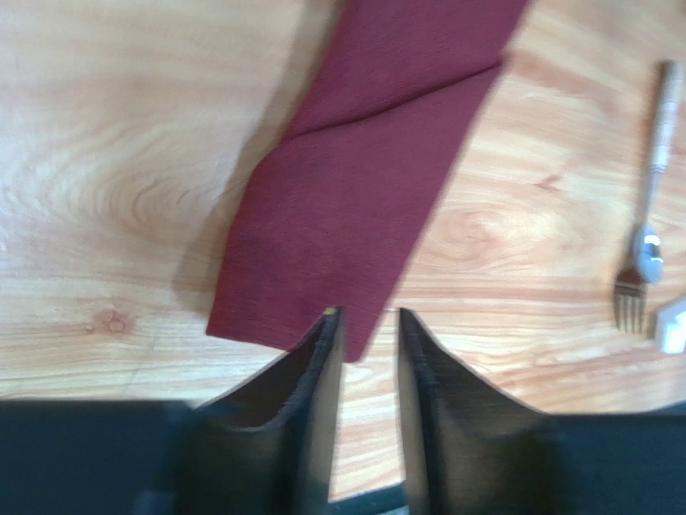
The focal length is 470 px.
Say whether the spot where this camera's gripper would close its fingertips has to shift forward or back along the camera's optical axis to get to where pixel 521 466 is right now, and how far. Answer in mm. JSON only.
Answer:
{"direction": "back", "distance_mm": 108}

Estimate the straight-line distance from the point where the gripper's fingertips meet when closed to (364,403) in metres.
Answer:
0.132

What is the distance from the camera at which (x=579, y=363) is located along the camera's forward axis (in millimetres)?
366

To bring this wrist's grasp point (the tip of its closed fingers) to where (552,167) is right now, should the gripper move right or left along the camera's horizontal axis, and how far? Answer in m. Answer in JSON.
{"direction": "right", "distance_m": 0.129}

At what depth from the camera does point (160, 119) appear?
7.19 inches

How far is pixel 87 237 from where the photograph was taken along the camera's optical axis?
18.0cm

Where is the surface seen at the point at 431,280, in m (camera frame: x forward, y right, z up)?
(0.268, 0.052, -0.013)

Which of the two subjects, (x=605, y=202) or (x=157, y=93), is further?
(x=605, y=202)

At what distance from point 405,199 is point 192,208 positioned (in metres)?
0.093

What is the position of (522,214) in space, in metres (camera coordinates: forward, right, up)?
(0.292, 0.115, 0.027)

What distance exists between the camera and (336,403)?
13.5cm

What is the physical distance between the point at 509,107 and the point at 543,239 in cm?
9.5

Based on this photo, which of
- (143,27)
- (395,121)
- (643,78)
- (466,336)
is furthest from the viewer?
(643,78)

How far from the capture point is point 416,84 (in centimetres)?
20.3

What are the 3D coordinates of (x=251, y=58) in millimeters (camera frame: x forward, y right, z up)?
(193, -37, 82)

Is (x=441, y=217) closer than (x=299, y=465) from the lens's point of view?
No

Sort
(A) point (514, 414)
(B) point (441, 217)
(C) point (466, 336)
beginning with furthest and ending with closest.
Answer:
1. (C) point (466, 336)
2. (B) point (441, 217)
3. (A) point (514, 414)

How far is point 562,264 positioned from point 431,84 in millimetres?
186

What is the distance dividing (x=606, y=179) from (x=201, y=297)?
291 millimetres

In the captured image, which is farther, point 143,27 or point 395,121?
point 395,121

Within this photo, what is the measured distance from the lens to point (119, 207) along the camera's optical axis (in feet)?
0.600

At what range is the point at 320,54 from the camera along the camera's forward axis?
206 millimetres

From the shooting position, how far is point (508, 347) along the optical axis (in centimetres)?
31.7

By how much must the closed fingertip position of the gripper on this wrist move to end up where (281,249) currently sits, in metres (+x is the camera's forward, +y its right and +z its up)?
(0.044, -0.034, 0.023)

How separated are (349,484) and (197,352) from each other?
0.130 meters

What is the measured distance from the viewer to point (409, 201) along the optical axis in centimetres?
21.5

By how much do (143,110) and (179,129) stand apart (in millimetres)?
14
